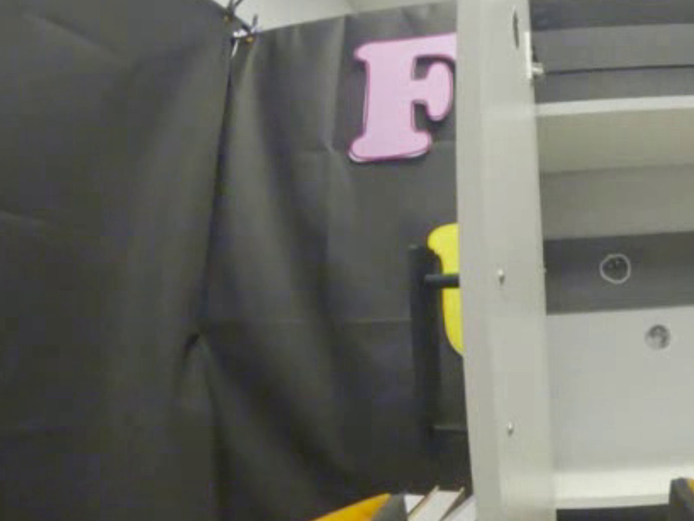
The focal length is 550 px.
Input: Work out how much farther the point at (435, 111) lies from the camera than the point at (460, 508) does. [m]
Output: The gap is 0.109 meters.
Input: what depth is the point at (229, 372) at
[m]
Output: 0.273 meters from the camera.
Input: Work out how far the point at (338, 421) is from the point at (229, 372). [m]
Output: Roughly 0.067 meters in a straight line.
Input: Say the depth of the point at (338, 421). [m]
Output: Somewhere near 0.241 meters.
Input: Camera distance of the point at (574, 343) in m?
Output: 0.160 meters or so.
Input: how far between the point at (438, 162) and the point at (435, 111)
[m]
Output: Around 0.028 meters, point to point.
Input: Range to the point at (438, 162) in m?
Output: It's about 0.238 meters away.
